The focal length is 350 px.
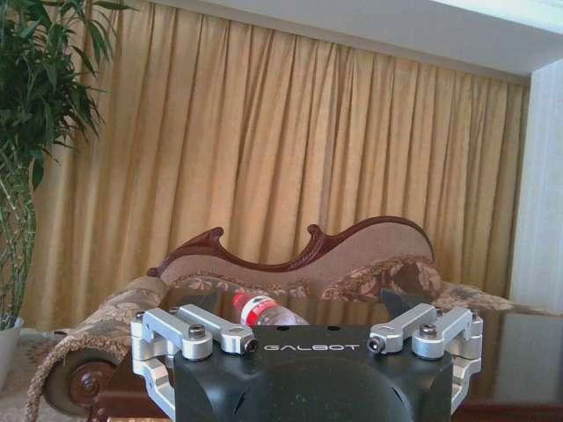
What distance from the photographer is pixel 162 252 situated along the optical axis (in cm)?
238.3

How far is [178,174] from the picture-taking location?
2404 millimetres

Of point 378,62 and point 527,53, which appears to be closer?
point 527,53

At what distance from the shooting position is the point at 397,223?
2139 mm

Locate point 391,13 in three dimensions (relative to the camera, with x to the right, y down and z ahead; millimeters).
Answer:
(652, -1206, 2050)

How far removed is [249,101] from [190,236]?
3.467 feet

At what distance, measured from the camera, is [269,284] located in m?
1.85

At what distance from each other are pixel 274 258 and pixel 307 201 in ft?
1.57

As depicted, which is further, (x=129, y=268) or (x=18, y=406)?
(x=129, y=268)

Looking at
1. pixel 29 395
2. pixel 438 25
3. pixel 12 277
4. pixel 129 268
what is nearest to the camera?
pixel 29 395

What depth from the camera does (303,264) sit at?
2.03 meters

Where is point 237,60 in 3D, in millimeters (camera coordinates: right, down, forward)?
(-324, -1111, 2465)

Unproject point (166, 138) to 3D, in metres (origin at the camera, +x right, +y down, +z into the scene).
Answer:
(-0.798, -0.534, 2.387)

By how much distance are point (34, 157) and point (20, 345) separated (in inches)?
49.38

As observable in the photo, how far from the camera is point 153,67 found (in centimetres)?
235.6

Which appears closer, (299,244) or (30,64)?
(30,64)

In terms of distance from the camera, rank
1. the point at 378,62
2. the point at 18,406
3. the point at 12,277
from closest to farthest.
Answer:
the point at 18,406, the point at 12,277, the point at 378,62

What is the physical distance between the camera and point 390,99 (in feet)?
9.01

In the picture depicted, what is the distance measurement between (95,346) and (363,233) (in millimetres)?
1556

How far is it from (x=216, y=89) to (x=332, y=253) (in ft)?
4.64

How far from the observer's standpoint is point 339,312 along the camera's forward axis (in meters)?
0.71

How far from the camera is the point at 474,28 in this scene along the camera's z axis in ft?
6.86

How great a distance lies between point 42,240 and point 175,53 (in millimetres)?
1522
